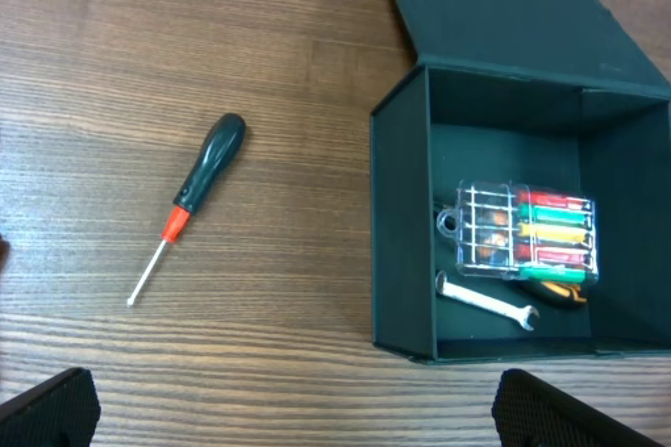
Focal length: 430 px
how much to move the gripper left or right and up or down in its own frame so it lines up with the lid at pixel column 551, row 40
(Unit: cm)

right 18.1 centimetres, up 6.6 centimetres

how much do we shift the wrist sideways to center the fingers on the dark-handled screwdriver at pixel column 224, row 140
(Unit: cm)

left 5.0 centimetres

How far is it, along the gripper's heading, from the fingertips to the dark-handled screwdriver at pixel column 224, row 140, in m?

approx. 0.216 metres

